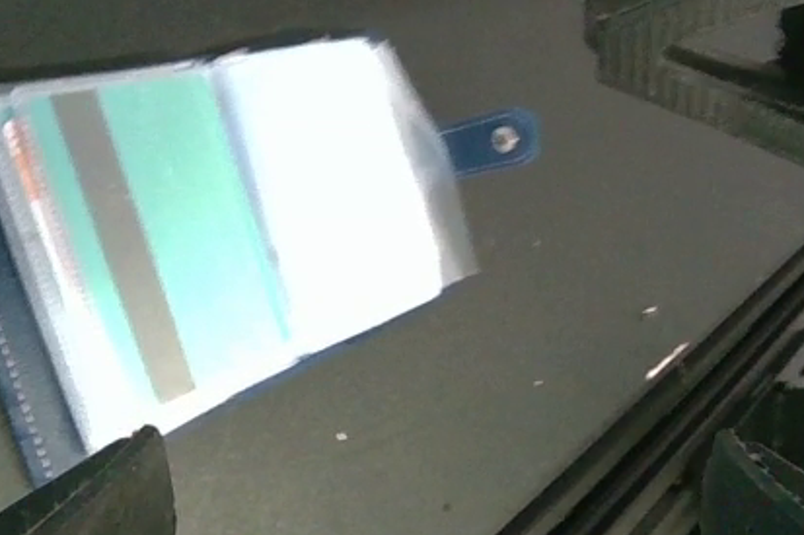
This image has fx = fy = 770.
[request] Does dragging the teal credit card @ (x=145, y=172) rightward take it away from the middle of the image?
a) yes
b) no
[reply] b
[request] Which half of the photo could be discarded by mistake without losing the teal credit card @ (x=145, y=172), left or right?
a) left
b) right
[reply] b
